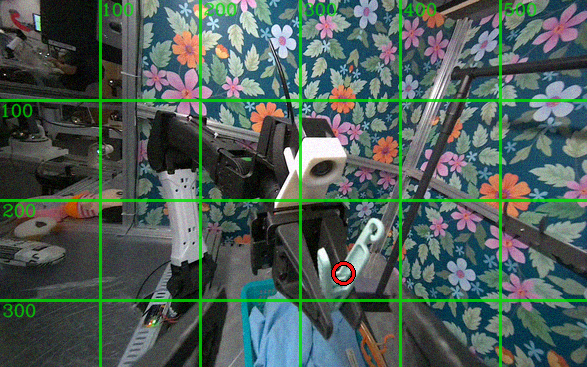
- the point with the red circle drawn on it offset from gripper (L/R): right 1.1 in
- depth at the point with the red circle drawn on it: 5.7 in
